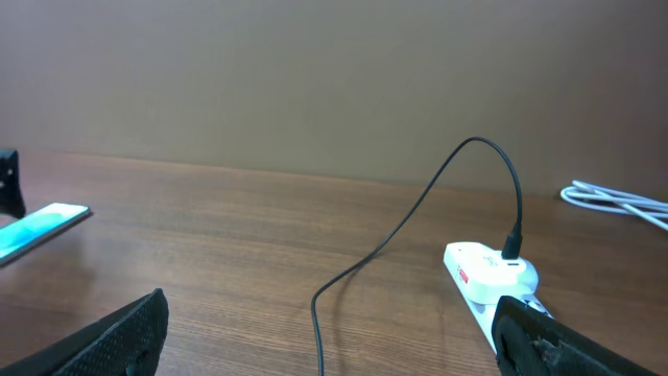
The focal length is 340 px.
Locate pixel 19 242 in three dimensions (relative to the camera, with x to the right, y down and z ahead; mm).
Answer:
(-384, 69, 413)

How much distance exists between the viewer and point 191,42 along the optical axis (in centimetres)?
57.7

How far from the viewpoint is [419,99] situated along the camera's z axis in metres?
0.56

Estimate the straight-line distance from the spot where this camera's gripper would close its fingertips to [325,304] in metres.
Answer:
0.27

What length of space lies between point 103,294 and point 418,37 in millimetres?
532

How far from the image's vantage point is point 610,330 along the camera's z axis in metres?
0.33

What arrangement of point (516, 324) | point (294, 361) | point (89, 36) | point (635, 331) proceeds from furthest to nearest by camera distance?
point (89, 36) > point (635, 331) > point (294, 361) > point (516, 324)

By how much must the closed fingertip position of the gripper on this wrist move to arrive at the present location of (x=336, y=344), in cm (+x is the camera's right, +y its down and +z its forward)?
(0.5, 10.7, 21.0)

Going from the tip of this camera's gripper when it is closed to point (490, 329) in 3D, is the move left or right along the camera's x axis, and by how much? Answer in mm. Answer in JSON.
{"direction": "right", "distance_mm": 145}

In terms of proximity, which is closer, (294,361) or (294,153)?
(294,361)

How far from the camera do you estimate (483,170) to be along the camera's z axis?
593mm

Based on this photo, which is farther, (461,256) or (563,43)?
(563,43)

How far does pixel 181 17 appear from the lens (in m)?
0.56

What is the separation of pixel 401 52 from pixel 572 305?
1.338ft

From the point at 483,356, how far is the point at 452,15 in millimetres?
455

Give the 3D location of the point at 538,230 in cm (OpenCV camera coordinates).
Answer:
(30.3, 6.3, 49.2)

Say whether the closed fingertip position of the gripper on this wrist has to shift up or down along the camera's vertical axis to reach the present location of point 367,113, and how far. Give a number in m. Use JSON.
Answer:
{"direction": "up", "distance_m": 0.162}

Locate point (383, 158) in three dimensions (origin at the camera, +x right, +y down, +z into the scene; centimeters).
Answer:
(9.5, -5.2, 61.2)

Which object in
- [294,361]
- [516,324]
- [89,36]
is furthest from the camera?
[89,36]

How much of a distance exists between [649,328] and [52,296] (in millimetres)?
603

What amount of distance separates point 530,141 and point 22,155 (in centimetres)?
97.8

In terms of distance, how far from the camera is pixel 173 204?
0.53 meters

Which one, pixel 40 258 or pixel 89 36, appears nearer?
pixel 40 258

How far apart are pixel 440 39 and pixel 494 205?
0.912 ft

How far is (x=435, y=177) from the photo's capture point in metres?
0.60

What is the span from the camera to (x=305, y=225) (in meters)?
0.48

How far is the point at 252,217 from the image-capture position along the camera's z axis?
1.636ft
